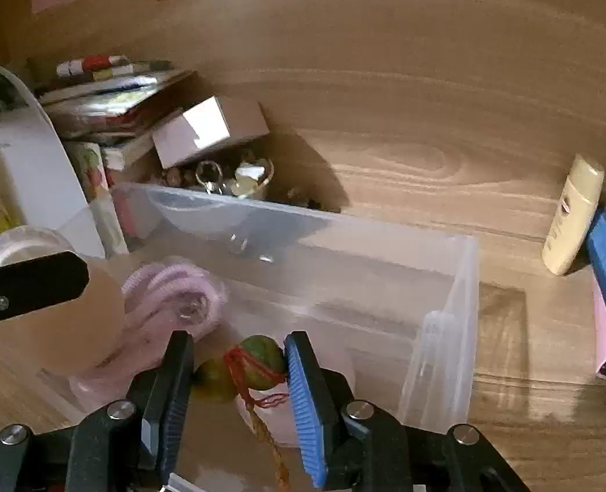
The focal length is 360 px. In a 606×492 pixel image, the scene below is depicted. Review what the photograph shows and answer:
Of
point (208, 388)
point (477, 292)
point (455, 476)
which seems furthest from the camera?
point (477, 292)

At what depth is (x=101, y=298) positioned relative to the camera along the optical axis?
135 mm

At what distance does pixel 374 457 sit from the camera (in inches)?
2.43

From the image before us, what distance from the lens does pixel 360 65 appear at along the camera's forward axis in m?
0.26

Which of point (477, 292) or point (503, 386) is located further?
point (503, 386)

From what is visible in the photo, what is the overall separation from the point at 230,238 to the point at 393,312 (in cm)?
12.9

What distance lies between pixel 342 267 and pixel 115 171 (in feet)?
0.63

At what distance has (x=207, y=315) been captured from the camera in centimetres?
21.0

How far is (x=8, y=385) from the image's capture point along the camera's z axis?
181 mm

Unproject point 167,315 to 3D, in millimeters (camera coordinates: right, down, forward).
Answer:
(-86, 44, 213)

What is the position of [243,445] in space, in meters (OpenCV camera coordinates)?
(-0.028, 0.107, 0.169)

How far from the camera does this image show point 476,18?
0.683 ft

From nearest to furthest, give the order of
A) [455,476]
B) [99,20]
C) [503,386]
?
[455,476]
[503,386]
[99,20]

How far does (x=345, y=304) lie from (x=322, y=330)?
26 millimetres

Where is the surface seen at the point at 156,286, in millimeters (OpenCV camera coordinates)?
(-99, 28, 227)

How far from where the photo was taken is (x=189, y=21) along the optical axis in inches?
10.44

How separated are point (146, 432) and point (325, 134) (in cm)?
28.5

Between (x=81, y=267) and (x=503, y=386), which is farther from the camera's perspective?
(x=503, y=386)

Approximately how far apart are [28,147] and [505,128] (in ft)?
1.34

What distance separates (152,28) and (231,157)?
0.513 ft

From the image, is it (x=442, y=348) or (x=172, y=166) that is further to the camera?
(x=172, y=166)

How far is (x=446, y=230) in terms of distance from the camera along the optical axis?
321 mm

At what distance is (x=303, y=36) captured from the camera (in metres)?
0.26
